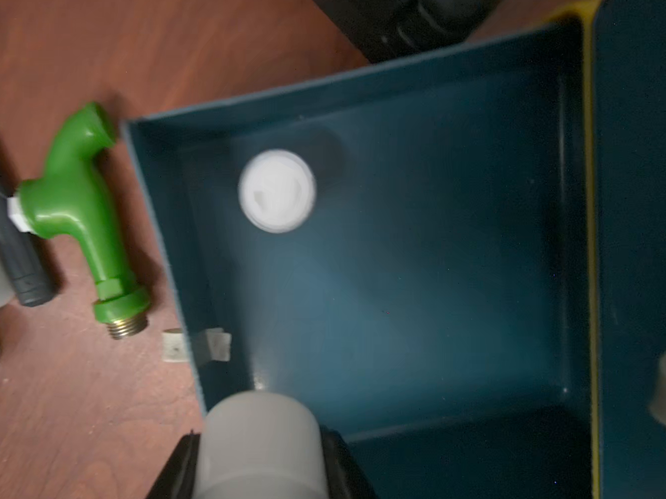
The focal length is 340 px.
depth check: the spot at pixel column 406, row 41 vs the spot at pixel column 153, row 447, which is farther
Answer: spot at pixel column 153, row 447
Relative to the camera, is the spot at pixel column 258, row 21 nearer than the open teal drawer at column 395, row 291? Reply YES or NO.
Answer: YES
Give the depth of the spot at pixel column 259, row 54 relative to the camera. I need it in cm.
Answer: 16.6
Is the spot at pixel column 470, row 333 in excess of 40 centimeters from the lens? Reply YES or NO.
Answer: NO
